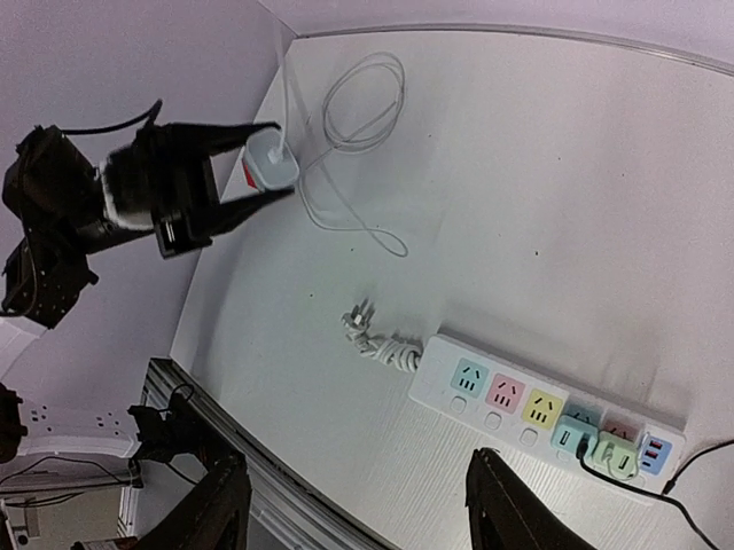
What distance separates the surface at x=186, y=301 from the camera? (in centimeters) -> ~73.7 centimeters
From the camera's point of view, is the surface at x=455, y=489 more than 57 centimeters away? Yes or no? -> no
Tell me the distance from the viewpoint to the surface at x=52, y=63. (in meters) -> ~0.410 meters
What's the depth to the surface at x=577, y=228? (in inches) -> ~15.1 inches
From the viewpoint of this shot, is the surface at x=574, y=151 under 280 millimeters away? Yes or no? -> no
